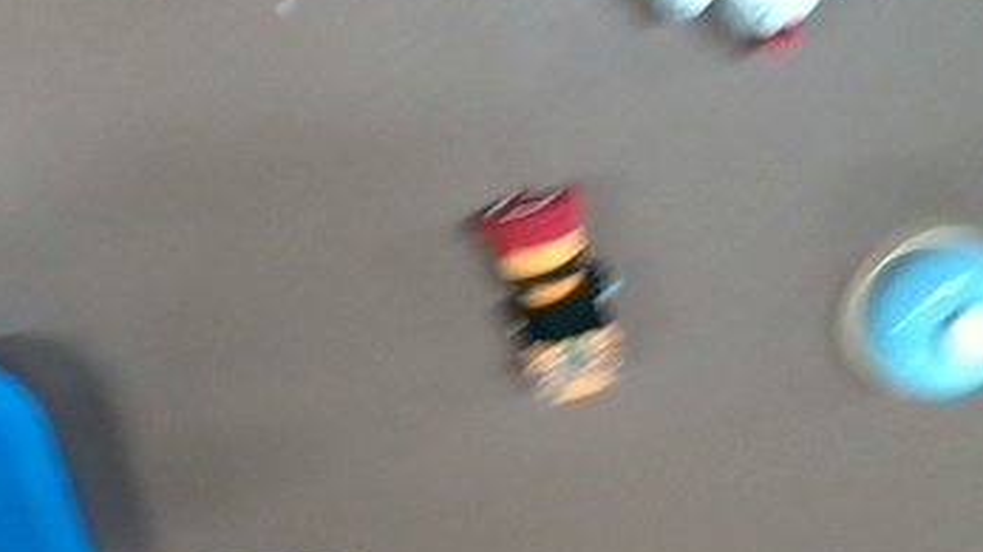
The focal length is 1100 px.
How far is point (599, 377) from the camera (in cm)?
41.8
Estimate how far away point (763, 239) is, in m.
0.43
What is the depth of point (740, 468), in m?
0.46
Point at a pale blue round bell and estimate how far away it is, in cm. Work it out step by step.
Location: (936, 321)
Endpoints: (939, 227), (939, 397)
Size in pixels = 397 - 227 = 170 px
Real size ≈ 6.6 cm
Distance from the camera = focal length × real size / size in pixels = 1100 × 6.6 / 170 = 42.7 cm
